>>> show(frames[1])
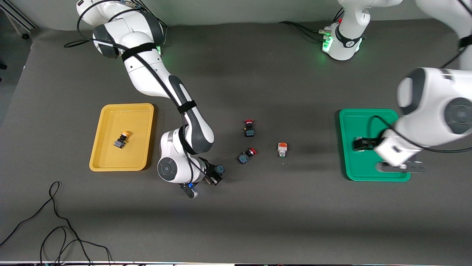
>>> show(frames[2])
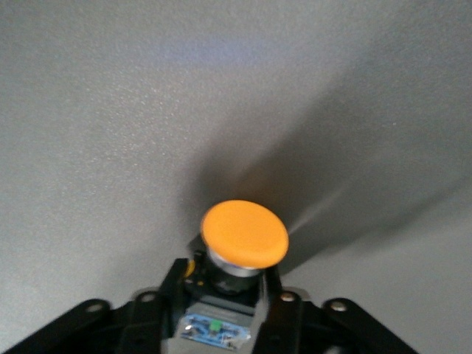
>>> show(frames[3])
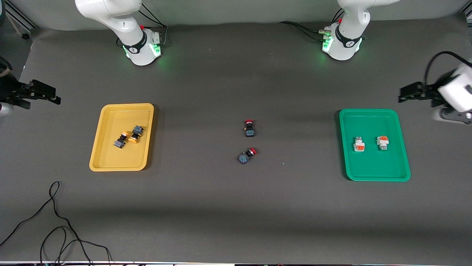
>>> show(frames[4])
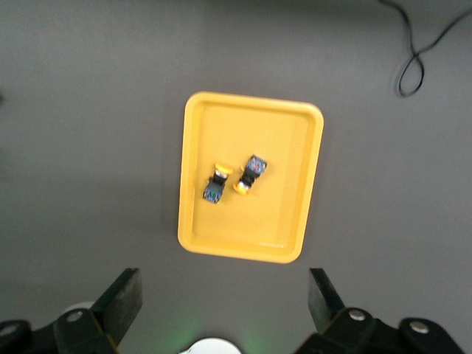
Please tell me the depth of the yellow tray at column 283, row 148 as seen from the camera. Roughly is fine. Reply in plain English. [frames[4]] The depth is 581mm.
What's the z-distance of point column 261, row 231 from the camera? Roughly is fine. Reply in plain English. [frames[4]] Approximately 627mm.
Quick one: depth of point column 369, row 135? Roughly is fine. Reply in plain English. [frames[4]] About 566mm.
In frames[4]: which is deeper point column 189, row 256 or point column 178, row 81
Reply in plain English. Point column 189, row 256 is more distant.
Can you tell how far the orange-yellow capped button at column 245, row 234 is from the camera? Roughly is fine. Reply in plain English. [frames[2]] The orange-yellow capped button at column 245, row 234 sits about 124mm away.
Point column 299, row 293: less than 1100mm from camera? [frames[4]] yep
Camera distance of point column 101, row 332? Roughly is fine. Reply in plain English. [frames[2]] Looks like 103mm.
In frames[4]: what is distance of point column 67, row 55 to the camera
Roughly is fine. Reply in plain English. I'd estimate 564mm.
